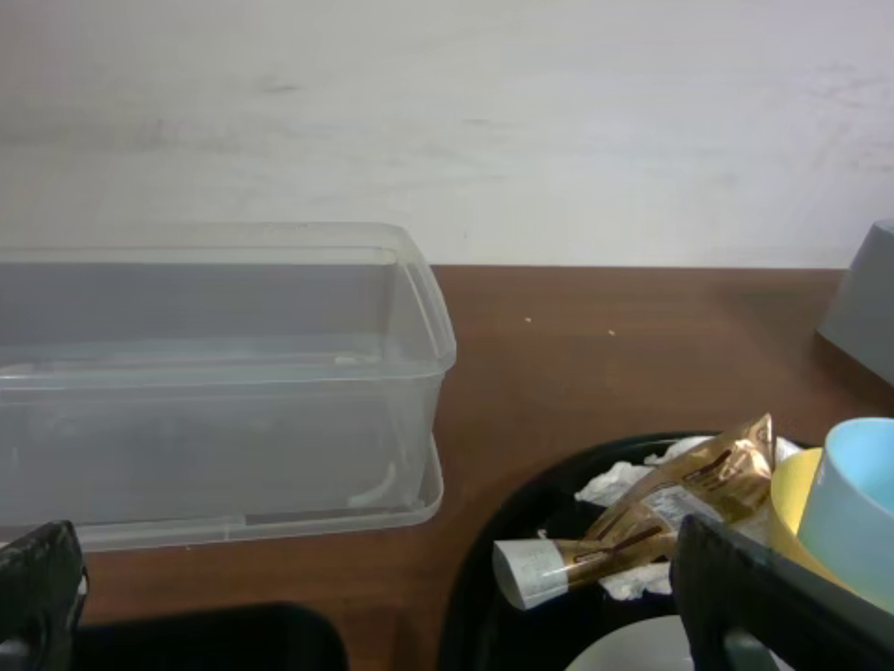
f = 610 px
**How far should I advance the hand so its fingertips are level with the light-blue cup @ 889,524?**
Something like 3.9 in.

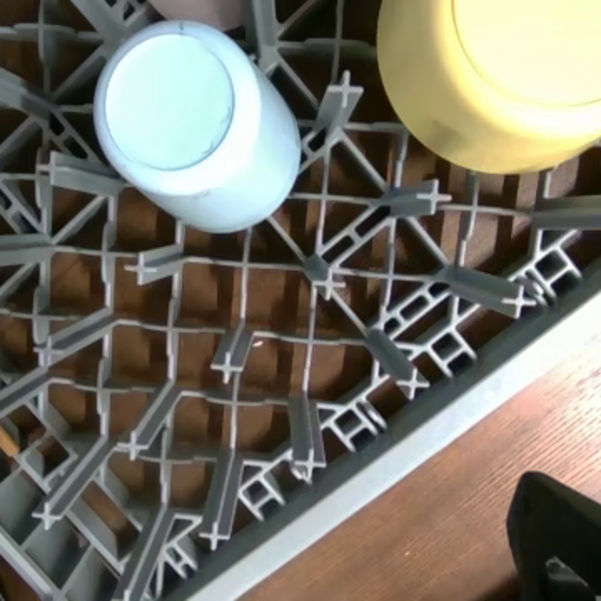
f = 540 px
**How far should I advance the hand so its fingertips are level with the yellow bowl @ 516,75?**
Something like 5.3 in.

